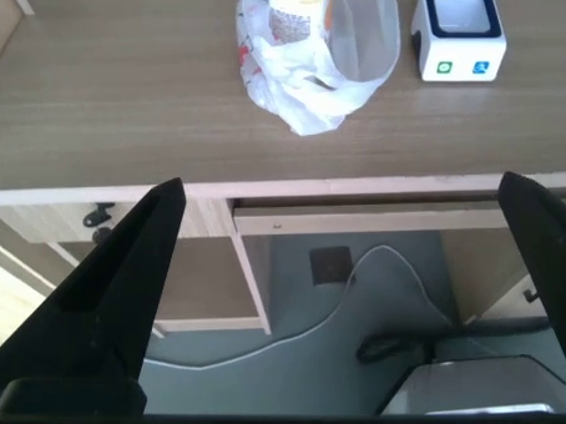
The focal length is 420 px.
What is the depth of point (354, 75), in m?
0.49
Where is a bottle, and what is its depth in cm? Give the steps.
Position in the image: (299, 18)
Opposite edges: (271, 9), (330, 9)
Span in the image = 330 - 271 = 59 px
Physical span ~ 6.2 cm
Distance from the camera = focal length * physical span / span in the image = 420 * 6.2 / 59 = 44.1 cm
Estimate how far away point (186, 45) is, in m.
0.57
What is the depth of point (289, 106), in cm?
44.3
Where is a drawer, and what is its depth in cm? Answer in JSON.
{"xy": [47, 223], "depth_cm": 52.0}
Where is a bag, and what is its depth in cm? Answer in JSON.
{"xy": [311, 80], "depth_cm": 38.9}
